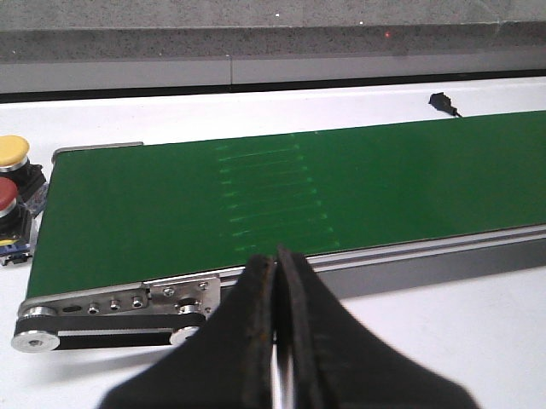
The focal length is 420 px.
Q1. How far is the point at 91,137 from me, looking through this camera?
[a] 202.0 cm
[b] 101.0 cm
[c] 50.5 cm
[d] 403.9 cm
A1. c

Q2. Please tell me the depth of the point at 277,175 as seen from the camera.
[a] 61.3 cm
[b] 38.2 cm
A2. b

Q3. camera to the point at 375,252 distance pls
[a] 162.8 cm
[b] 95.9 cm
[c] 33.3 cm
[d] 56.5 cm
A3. c

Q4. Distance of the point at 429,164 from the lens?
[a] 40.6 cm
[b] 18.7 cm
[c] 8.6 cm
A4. a

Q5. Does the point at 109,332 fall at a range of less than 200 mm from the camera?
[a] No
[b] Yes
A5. a

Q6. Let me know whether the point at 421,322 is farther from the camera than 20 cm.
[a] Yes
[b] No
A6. a

